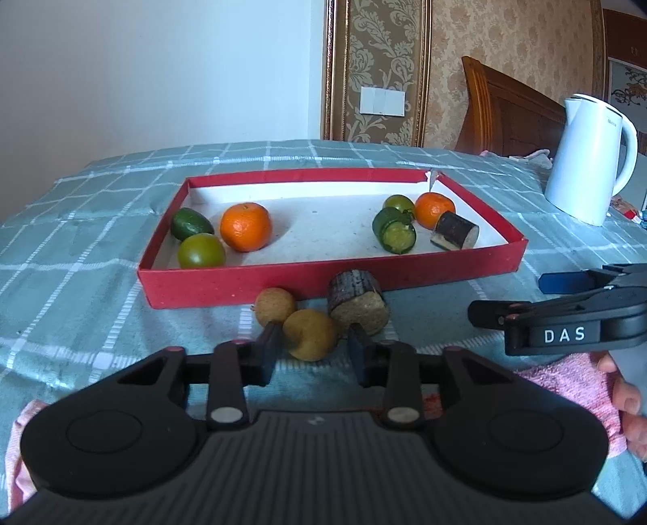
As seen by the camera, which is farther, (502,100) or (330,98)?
(502,100)

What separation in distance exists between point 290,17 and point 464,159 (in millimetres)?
660

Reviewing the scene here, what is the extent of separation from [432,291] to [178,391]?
19.2 cm

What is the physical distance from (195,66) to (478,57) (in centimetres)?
113.2

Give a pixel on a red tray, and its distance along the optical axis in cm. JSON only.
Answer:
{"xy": [307, 277], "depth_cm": 18.7}

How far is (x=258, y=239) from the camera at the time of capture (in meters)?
0.239

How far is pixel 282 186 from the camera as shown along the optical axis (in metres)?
0.346

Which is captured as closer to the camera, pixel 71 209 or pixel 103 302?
pixel 103 302

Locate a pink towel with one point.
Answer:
[566, 380]

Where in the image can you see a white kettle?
(588, 160)

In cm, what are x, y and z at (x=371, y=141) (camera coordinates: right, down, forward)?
(18.9, -37.8, 94.1)

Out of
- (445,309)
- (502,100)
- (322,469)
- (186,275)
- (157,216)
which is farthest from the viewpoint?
(502,100)

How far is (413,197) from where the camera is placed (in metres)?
0.371

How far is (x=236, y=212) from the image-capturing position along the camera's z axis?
236 millimetres

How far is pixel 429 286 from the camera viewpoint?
0.730 feet

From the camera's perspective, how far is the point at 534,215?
0.370m

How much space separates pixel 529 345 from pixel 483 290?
0.379ft

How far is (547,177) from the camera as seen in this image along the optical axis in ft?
2.120

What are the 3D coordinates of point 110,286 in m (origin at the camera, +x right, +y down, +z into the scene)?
(-0.166, 0.026, 0.203)

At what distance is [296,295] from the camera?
19.6 cm

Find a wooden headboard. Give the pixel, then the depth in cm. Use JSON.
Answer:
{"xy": [506, 109], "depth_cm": 102.4}
